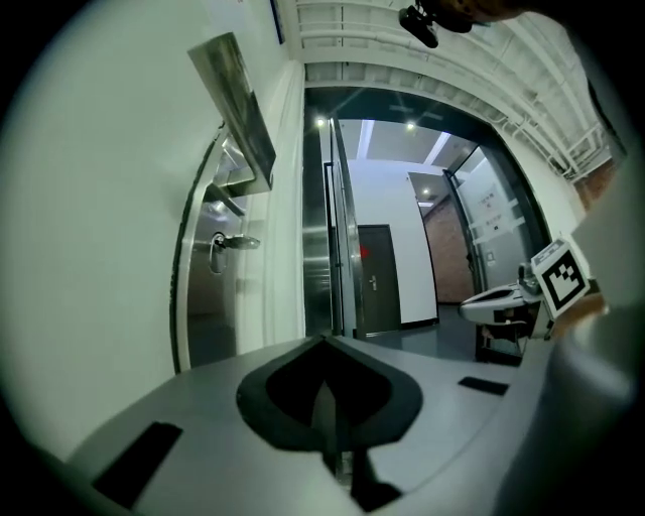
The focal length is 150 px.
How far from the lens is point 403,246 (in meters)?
3.179

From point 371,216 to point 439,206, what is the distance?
82.06 inches

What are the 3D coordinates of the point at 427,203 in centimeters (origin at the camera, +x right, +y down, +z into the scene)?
(280.1, -148.0, 338.4)

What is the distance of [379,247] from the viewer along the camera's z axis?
3212 millimetres

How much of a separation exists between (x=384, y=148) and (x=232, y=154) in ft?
14.511

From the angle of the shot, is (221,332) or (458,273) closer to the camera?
(221,332)

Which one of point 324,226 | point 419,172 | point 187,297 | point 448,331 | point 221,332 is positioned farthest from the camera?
point 419,172

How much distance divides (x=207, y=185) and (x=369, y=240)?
337.4 centimetres

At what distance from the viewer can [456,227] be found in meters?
3.169

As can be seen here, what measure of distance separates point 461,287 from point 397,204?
2.597m

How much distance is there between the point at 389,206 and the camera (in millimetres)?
3356

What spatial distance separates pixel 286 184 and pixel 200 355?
265 millimetres

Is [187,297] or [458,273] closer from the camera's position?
[187,297]

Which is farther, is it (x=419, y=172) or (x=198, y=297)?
(x=419, y=172)

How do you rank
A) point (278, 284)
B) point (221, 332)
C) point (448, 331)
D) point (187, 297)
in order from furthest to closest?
point (448, 331) → point (278, 284) → point (221, 332) → point (187, 297)

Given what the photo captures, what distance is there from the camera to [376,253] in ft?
10.472

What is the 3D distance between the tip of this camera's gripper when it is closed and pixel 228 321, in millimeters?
102

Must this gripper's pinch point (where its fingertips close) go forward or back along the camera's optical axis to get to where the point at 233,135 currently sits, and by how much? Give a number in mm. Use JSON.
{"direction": "back", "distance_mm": 28}

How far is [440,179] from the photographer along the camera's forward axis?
3.457 metres

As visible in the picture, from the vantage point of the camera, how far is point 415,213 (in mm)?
3308

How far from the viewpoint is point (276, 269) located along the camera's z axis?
0.661ft

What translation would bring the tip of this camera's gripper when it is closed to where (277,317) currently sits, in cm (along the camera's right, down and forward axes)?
(-6.5, 2.4, 7.8)

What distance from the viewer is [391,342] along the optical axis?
2462mm

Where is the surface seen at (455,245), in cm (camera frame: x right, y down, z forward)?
(337.1, -35.0, 309.7)

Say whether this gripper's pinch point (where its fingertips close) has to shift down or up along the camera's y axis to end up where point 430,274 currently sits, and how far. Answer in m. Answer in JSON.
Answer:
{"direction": "down", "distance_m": 0.299}

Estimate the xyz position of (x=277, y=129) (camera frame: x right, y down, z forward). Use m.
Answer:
(-0.084, -0.251, 0.235)

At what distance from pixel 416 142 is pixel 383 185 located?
4.819 feet
